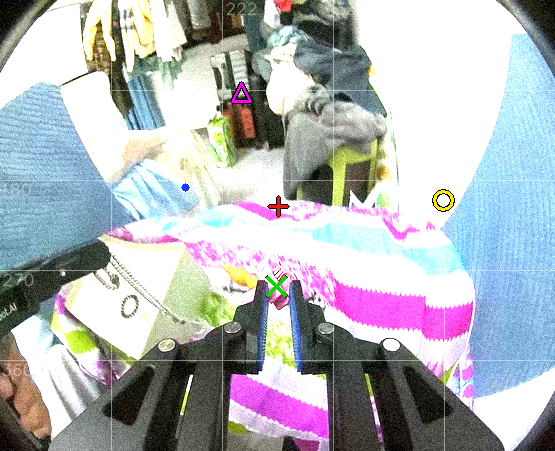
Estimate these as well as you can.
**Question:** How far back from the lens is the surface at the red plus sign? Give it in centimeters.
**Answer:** roughly 56.0 centimetres

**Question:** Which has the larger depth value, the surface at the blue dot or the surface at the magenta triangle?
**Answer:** the surface at the magenta triangle

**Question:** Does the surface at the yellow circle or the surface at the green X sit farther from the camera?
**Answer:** the surface at the yellow circle

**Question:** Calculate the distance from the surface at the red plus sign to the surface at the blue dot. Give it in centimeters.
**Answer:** roughly 34.0 centimetres

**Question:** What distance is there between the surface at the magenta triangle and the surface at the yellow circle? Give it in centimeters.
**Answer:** roughly 147.8 centimetres

